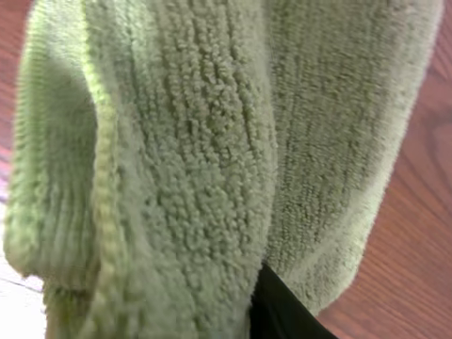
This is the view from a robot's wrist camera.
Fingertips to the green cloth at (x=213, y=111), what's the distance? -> Approximately 5.1 cm
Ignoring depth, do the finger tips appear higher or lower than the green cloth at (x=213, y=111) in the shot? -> Lower
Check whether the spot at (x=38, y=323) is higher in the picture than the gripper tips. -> No
